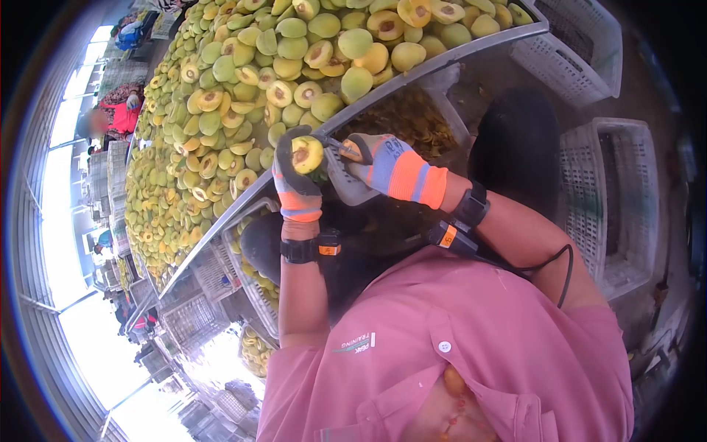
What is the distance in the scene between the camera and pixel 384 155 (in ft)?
0.871

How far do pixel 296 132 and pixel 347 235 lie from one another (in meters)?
0.591

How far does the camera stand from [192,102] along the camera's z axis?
0.365 m

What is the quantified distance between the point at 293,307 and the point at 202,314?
6.253 ft

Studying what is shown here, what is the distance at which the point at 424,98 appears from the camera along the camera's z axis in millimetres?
546

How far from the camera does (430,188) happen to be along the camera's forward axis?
26.4 centimetres

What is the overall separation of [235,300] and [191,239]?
3.353 feet

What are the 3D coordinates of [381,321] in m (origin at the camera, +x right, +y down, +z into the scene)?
(0.024, 0.091, 0.224)

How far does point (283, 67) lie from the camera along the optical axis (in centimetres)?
33.1

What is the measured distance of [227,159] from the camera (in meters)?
0.505

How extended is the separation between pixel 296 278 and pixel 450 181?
0.264 m

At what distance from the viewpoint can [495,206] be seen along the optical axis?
0.246 m

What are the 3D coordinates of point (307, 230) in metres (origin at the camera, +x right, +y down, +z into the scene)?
(-0.077, -0.006, 0.332)

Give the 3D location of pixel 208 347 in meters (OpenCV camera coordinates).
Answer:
(-1.908, 1.437, 2.133)

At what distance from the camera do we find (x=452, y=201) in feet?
0.844

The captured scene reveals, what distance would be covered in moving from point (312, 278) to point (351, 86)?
31.3 centimetres

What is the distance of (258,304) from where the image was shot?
2.911ft

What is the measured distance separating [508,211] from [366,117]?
533 millimetres
